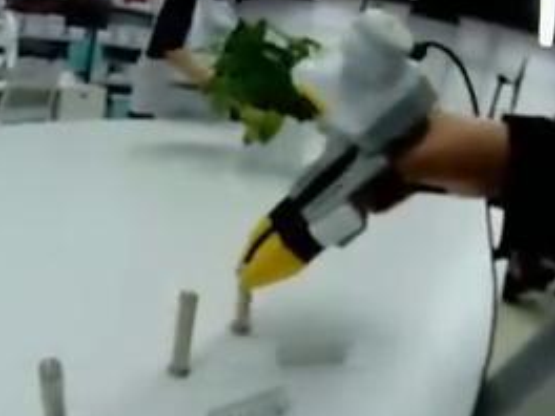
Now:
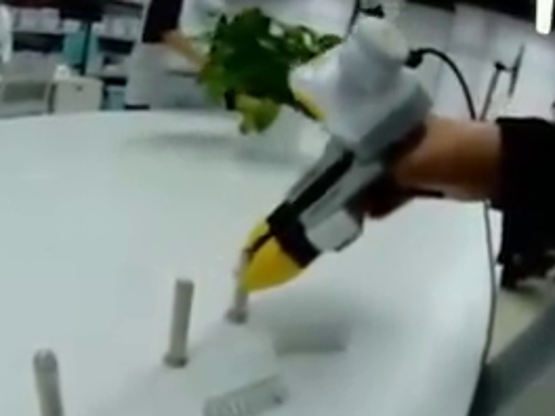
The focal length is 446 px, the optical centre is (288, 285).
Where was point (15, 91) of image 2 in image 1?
[20, 97]
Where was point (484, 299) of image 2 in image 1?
[485, 305]
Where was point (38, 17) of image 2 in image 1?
[44, 24]
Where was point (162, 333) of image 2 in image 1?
[166, 343]
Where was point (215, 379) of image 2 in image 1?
[218, 390]
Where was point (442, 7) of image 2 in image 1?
[446, 20]
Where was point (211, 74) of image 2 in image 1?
[216, 85]
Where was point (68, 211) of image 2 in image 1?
[72, 219]
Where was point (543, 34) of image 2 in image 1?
[546, 47]
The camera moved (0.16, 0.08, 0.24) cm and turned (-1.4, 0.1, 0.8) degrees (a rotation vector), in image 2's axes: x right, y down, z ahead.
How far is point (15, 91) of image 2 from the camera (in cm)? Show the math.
Match in image 1: (20, 97)
Lens distortion: too large to triangulate
Estimated depth: about 239.7 cm
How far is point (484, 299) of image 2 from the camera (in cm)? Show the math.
Match in image 1: (485, 305)
Lens distortion: too large to triangulate
Estimated depth: about 51.8 cm
